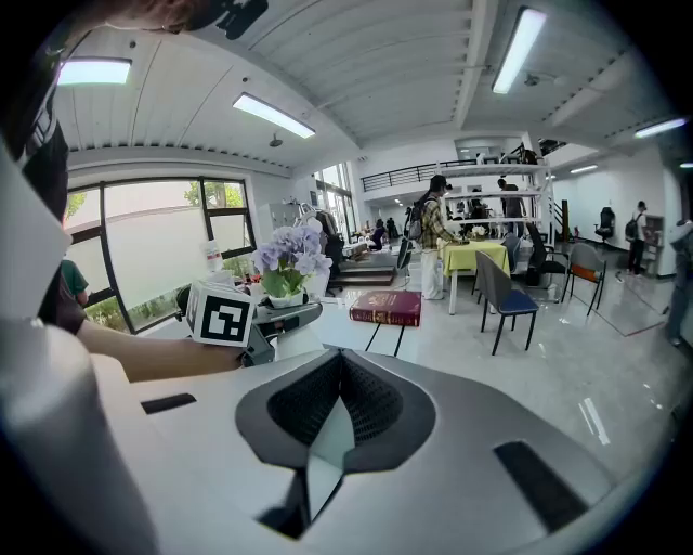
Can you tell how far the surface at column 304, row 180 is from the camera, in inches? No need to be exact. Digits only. 156
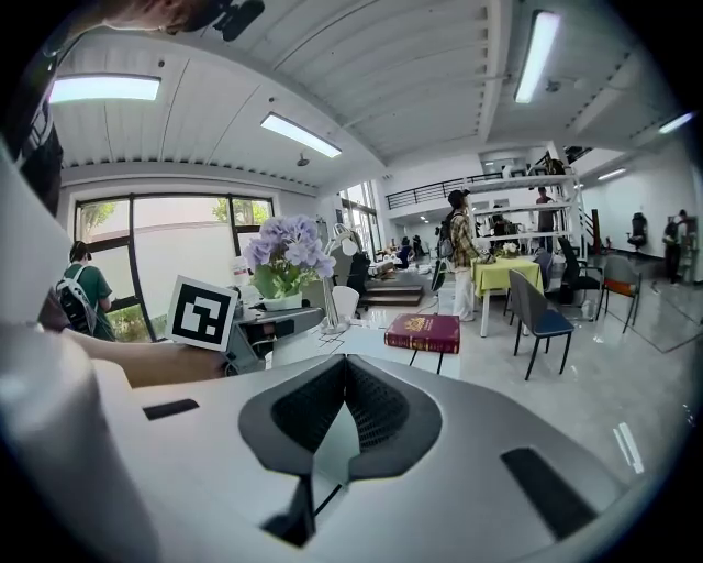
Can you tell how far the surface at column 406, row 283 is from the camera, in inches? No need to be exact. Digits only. 130
